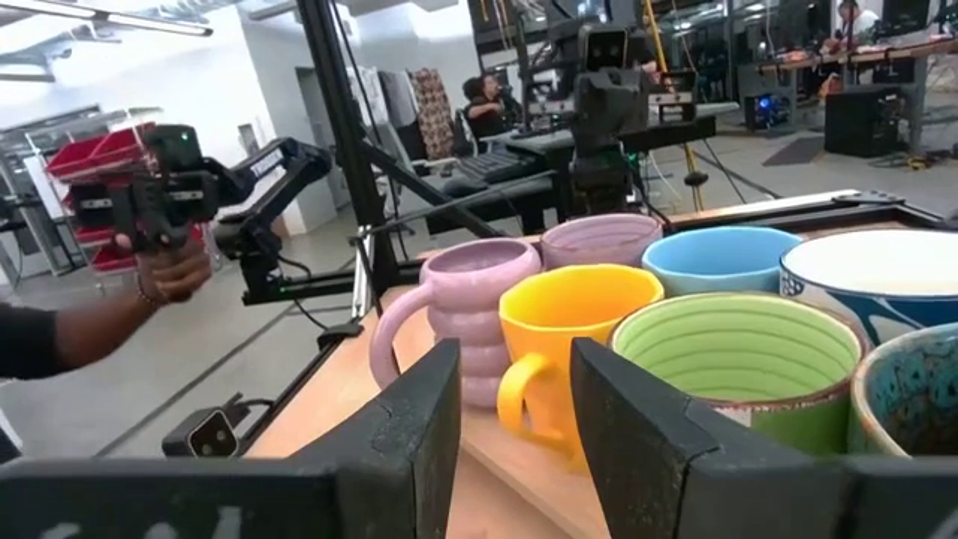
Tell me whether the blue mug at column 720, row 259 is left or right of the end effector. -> Right
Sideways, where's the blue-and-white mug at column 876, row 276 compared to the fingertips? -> Right 16 cm
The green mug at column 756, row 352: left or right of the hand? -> Right
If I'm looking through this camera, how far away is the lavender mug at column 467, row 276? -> Approx. 31 cm
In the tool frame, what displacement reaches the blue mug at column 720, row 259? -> Right 15 cm, down 5 cm, forward 20 cm
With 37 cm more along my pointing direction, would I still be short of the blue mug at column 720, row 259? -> Nope
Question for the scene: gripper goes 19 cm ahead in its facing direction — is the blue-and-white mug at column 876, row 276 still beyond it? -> Nope
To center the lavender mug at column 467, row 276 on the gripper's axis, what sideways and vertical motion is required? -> Left 2 cm, down 5 cm
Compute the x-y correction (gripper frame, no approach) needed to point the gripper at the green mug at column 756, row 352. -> Right 11 cm, down 5 cm
